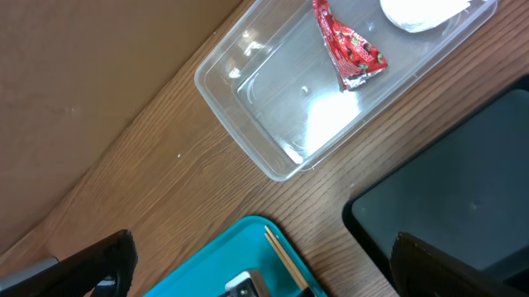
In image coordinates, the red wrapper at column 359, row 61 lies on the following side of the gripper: right.
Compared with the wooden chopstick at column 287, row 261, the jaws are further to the left in the image.
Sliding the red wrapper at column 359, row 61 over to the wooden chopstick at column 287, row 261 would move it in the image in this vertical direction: down.
